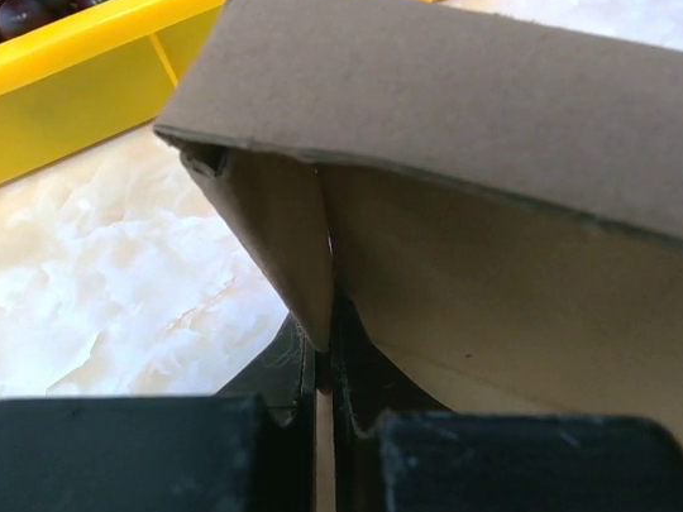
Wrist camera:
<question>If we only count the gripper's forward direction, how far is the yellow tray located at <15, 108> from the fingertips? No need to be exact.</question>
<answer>Approximately 3 in.</answer>
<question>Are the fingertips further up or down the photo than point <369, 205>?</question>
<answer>The fingertips are further down in the photo.</answer>
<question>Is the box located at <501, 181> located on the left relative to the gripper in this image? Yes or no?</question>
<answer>no</answer>
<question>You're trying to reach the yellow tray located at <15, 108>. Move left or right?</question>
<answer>Going by the photo, left.</answer>
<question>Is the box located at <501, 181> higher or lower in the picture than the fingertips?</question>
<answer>In the picture, the box located at <501, 181> appears higher than the fingertips.</answer>
